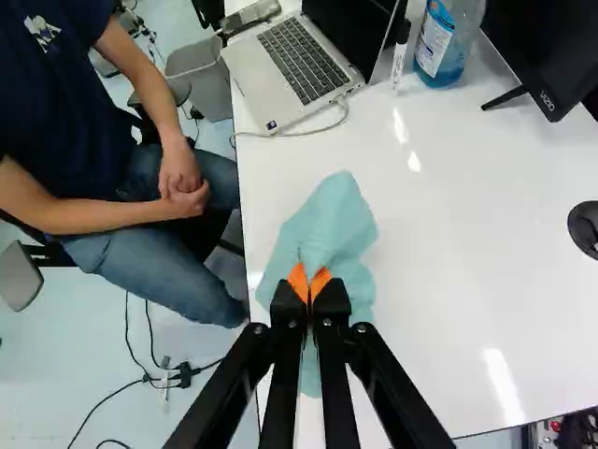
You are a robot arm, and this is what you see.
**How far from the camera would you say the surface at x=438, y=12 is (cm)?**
32.0 cm.

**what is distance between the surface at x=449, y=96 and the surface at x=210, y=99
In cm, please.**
149.3 cm.

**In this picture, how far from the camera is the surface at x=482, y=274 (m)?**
0.297 m.

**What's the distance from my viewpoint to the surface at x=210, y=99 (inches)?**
56.3 in.

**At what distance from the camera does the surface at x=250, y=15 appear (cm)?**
55.9 cm.

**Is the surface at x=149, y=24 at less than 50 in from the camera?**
No.

